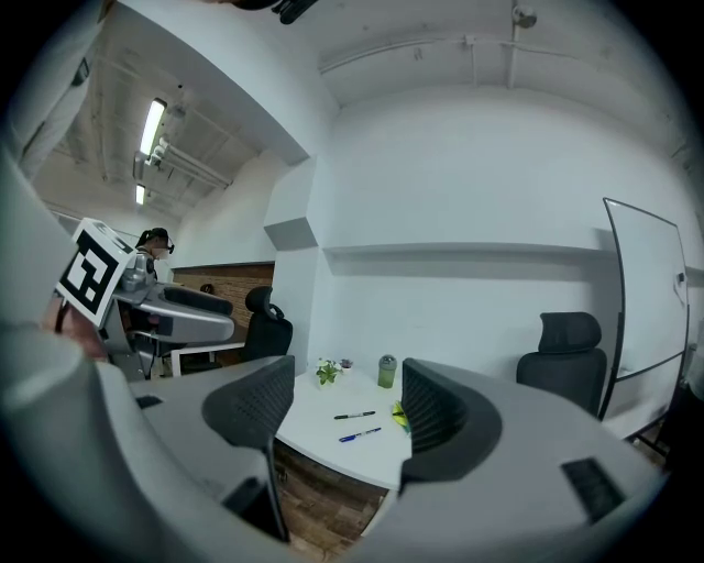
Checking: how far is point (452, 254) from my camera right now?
It's roughly 84.3cm from the lens.
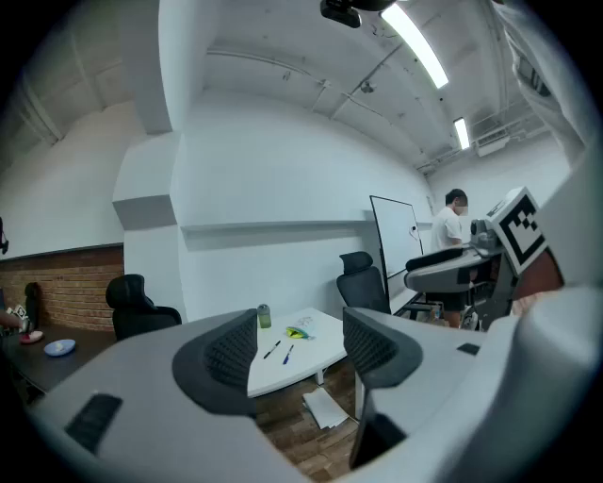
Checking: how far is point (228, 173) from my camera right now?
It's roughly 93.7cm from the lens.
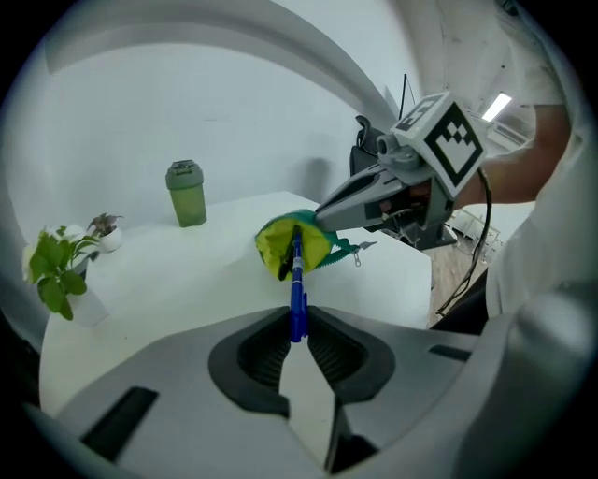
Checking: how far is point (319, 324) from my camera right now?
It's roughly 8.3cm from the lens.
